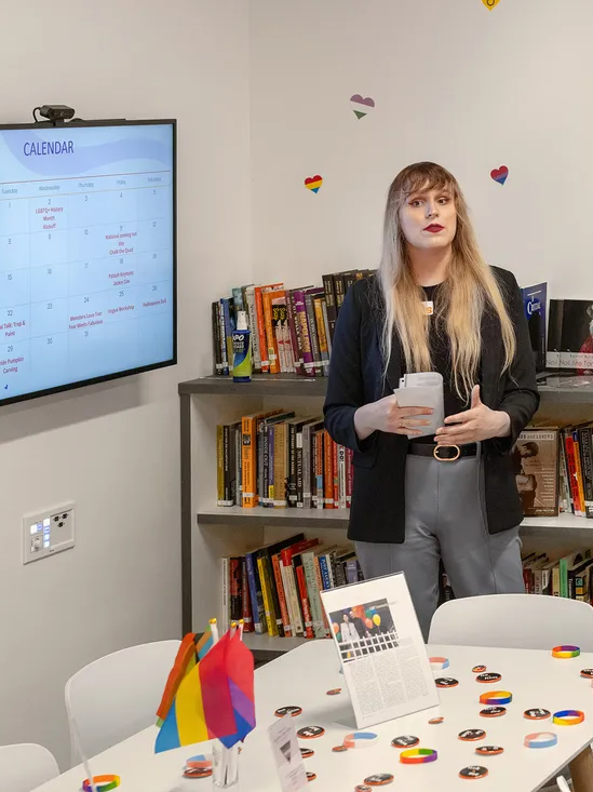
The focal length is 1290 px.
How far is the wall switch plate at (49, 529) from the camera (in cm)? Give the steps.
Endpoints: (72, 502), (25, 564)
Physical size ~ 20.8 cm
Size in pixels = sqrt((72 - 25)**2 + (564 - 502)**2) = 78 px
Depth = focal length * physical size / size in pixels = 1290 * 20.8 / 78 = 344.0 cm
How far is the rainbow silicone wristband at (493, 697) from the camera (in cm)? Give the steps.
Endpoints: (479, 697), (511, 697)
Physical size ~ 6.3 cm
Size in pixels = 511 - 479 = 32 px
Depth = focal length * physical size / size in pixels = 1290 * 6.3 / 32 = 254.0 cm
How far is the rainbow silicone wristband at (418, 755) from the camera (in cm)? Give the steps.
Endpoints: (399, 755), (437, 755)
Physical size ~ 6.6 cm
Size in pixels = 437 - 399 = 38 px
Depth = focal length * physical size / size in pixels = 1290 * 6.6 / 38 = 224.1 cm
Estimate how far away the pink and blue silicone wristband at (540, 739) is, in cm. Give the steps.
Endpoints: (524, 740), (557, 740)
Physical size ~ 5.9 cm
Size in pixels = 557 - 524 = 33 px
Depth = focal length * physical size / size in pixels = 1290 * 5.9 / 33 = 230.6 cm
